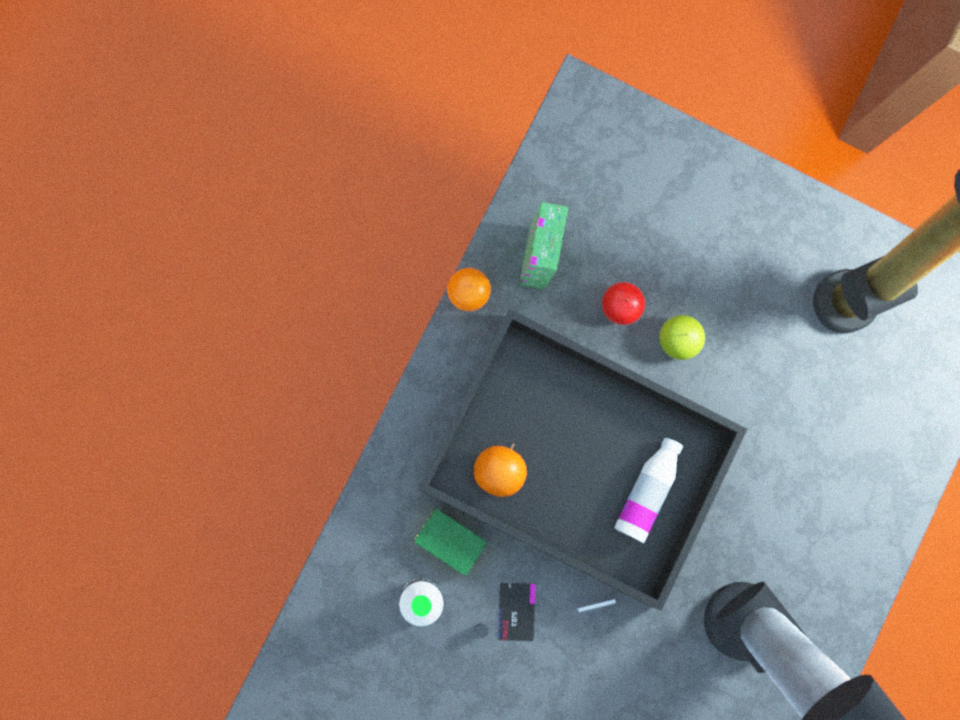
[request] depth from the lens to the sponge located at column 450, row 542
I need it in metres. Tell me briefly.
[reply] Estimated at 2.04 metres.
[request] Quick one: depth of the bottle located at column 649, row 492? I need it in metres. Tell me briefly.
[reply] Depth: 2.04 metres.
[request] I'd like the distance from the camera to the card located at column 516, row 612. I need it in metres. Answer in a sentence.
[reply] I'd estimate 2.06 metres.
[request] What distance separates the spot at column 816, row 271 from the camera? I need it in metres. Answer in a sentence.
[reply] It's 2.14 metres away.
